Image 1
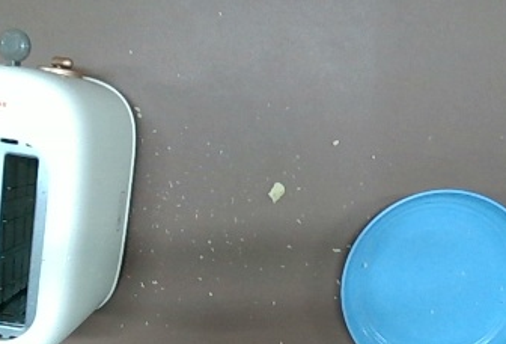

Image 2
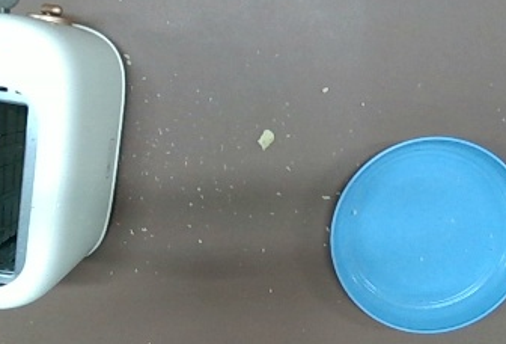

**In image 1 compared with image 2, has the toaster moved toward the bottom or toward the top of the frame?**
toward the bottom

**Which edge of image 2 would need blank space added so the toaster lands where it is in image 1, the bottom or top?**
top

